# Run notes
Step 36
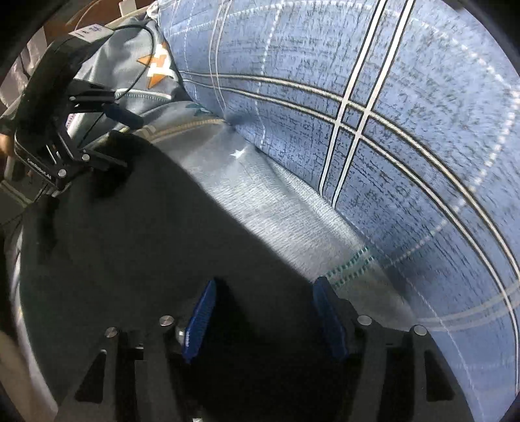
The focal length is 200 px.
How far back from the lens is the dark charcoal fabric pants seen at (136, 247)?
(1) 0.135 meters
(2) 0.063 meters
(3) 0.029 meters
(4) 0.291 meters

1

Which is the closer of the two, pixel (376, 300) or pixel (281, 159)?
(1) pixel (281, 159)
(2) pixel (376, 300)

2

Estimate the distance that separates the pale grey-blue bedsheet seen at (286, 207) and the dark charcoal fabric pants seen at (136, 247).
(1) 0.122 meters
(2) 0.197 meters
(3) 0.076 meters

1

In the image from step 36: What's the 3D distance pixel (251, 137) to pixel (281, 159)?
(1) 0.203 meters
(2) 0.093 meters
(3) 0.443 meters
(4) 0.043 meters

4

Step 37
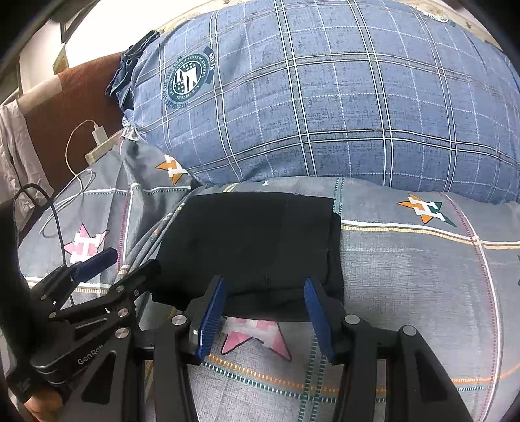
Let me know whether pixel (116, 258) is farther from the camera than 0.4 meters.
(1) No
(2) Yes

1

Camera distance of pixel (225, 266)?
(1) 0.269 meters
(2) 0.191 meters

2

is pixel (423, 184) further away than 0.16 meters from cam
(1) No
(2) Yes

2

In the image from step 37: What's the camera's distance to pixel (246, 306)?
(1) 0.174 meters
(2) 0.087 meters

1

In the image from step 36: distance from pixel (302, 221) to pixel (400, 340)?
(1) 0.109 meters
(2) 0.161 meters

1

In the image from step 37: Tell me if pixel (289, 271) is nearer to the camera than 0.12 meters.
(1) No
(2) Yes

1

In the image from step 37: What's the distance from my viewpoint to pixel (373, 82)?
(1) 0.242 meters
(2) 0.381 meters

1

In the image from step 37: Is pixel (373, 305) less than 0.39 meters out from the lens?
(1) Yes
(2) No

1

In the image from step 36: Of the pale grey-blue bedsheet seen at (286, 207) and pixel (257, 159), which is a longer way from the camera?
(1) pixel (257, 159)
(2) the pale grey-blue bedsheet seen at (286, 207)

1

